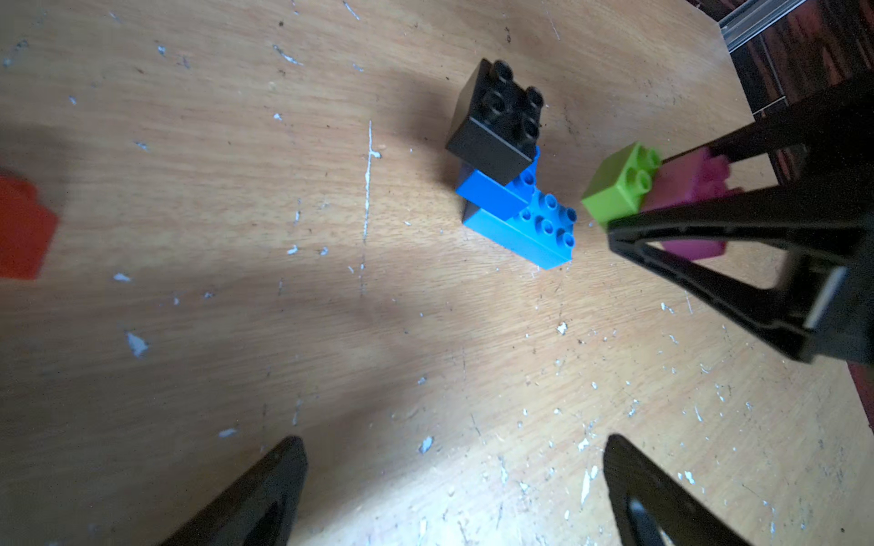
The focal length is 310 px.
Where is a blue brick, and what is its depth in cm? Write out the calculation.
Position in the image: (502, 199)
Opposite edges: (461, 196), (536, 180)
Span in the image = sqrt((536 - 461)**2 + (196 - 180)**2) = 77 px
True span ~ 3.6 cm
Distance = focal length * true span / span in the image = 310 * 3.6 / 77 = 14.5 cm
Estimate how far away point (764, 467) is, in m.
0.269
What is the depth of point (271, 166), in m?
0.128
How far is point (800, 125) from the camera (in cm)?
12.0
